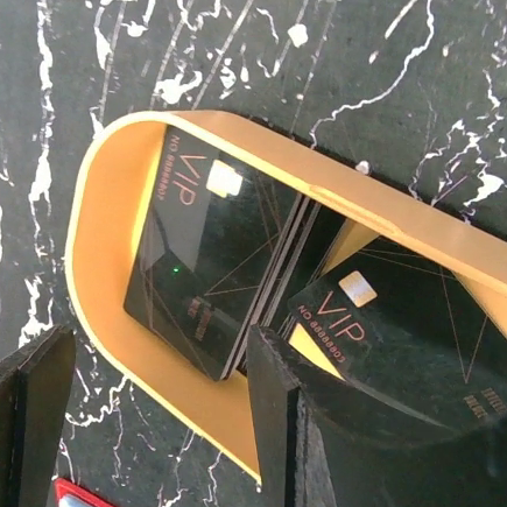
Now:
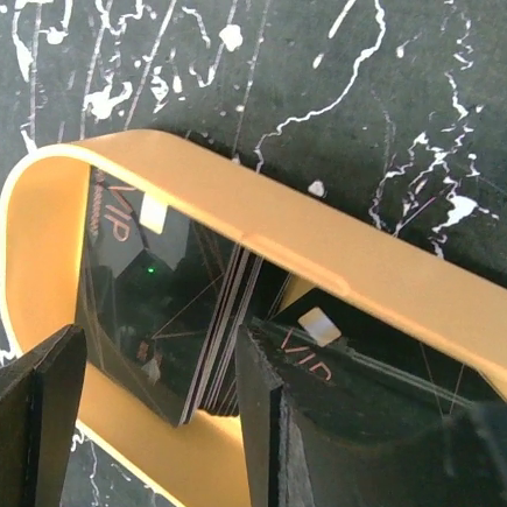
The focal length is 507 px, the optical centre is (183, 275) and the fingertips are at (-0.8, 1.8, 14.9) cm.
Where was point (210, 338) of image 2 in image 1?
[259, 294]
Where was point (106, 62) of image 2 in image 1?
[181, 53]
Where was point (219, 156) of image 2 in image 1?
[279, 135]
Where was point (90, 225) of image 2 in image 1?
[158, 191]
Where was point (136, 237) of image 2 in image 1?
[201, 201]
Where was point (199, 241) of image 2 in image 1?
[260, 204]
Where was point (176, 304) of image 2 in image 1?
[230, 263]
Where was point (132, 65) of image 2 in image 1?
[204, 57]
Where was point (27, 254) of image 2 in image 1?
[94, 218]
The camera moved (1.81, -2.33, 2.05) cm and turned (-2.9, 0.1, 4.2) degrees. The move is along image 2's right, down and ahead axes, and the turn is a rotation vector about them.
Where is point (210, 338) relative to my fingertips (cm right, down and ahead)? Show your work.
Match in image 1: (259, 294)
Lens distortion: small
With the camera's turn undone = (259, 294) rotated by (2.9, -0.1, -4.2) degrees = (258, 263)
Parallax in y = 263 - 338 = -75 px
Pixels from centre = 263 - 275 = -12 px
Depth = (focal length * move down - pixels from centre * move ahead) / parallax = (507 * (-2.33) - (-12) * 2.05) / (-75) = (-1181.31 - (-24.6)) / (-75) = -1156.71 / (-75) = 15.4 cm
Right of the camera = (x - centre x) * depth / focal length = (210 - 183) * 15.4 / 507 = 0.8 cm
Down from the camera = (y - centre y) * depth / focal length = (338 - 275) * 15.4 / 507 = 1.9 cm
From the fingertips = (right, down, depth) - fingertips = (0.8, 1.9, 15.4) - (-0.8, 1.8, 14.9) = (1.6, 0.1, 0.5) cm
Is that point where the fingertips would close? yes
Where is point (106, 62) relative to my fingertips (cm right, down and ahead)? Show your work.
Match in image 1: (181, 53)
Lens distortion: small
With the camera's turn undone = (181, 53) rotated by (2.9, -0.1, -4.2) degrees = (162, 23)
Parallax in x = 162 - 106 = 56 px
Pixels from centre = 162 - 183 = -21 px
Depth = (focal length * move right - pixels from centre * move ahead) / parallax = (507 * 1.81 - (-21) * 2.05) / 56 = (917.67 - (-43.05)) / 56 = 960.72 / 56 = 17.2 cm
Right of the camera = (x - centre x) * depth / focal length = (106 - 183) * 17.2 / 507 = -2.6 cm
Down from the camera = (y - centre y) * depth / focal length = (62 - 275) * 17.2 / 507 = -7.2 cm
From the fingertips = (right, down, depth) - fingertips = (-2.6, -7.2, 17.2) - (-0.8, 1.8, 14.9) = (-1.8, -9.0, 2.3) cm
Is that point where the fingertips would close? no
